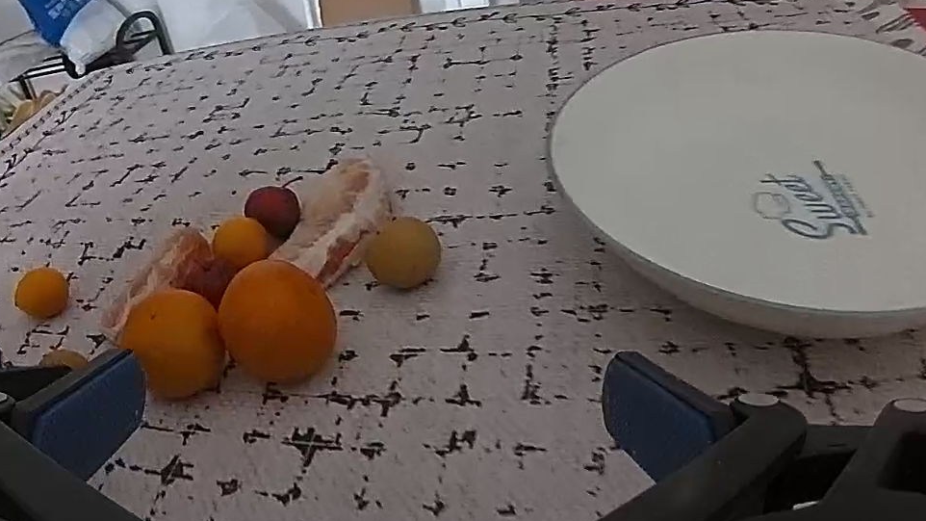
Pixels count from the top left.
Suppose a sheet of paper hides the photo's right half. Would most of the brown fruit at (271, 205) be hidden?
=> no
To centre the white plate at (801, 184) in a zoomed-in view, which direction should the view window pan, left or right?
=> right
